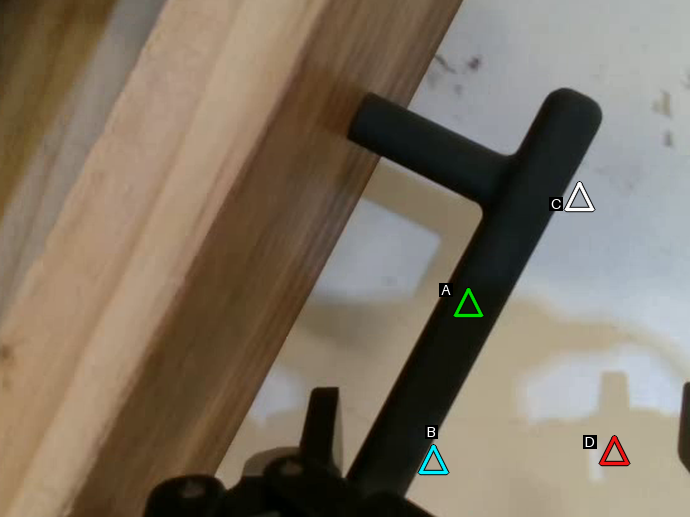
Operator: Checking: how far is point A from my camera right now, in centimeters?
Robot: 17.3
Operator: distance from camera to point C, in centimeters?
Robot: 25.0
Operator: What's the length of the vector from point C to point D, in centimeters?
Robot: 8.2
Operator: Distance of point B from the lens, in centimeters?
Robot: 24.7
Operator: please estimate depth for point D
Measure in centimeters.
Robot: 23.8
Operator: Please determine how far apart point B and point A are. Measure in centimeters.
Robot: 9.3
